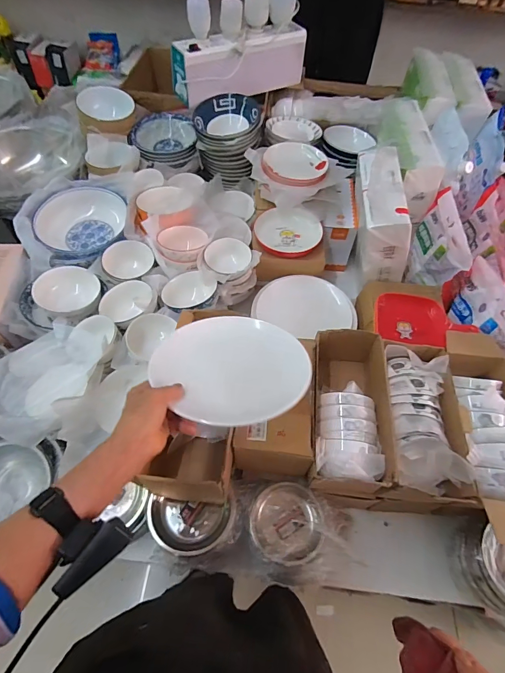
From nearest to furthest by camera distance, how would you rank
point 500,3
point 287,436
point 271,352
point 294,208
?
point 271,352 → point 287,436 → point 294,208 → point 500,3

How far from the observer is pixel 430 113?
1.066m

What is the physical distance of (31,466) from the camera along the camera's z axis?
0.705 m

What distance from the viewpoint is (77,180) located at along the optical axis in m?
1.057

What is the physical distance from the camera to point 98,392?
28.55 inches

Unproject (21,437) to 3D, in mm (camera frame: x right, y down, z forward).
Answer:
(-407, 178, 644)

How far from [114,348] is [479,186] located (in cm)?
109.8

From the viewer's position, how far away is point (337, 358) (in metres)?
0.771

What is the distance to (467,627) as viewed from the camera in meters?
1.074

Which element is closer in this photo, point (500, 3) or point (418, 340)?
point (418, 340)

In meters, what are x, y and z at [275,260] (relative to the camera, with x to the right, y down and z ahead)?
(0.061, -0.195, 0.946)

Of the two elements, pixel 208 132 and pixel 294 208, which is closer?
pixel 294 208

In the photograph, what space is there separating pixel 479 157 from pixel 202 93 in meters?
0.846

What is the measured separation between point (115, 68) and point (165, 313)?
7.499ft

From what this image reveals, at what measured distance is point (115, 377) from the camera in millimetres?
750

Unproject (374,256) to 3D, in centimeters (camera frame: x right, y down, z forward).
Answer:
(28.8, -18.8, 86.4)

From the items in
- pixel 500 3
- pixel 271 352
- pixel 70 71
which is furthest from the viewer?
pixel 70 71

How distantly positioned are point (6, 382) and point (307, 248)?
751 mm

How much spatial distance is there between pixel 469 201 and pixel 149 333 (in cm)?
98.8

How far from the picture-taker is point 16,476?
2.295ft

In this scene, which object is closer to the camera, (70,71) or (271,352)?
(271,352)

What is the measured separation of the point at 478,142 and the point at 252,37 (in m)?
0.745

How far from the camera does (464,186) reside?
1.111 meters
